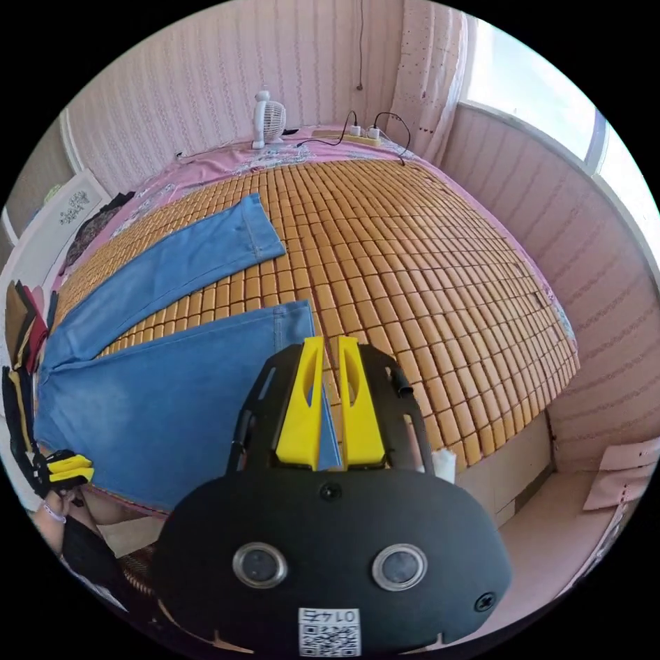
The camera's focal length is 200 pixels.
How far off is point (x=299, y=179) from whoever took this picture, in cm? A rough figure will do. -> around 44 centimeters
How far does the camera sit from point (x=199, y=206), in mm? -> around 412 millimeters
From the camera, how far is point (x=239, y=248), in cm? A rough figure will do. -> around 30 centimeters
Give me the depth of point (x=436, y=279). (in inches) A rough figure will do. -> around 11 inches
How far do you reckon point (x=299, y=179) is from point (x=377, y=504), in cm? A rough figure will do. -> around 61 centimeters
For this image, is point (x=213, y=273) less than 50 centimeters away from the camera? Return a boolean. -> true
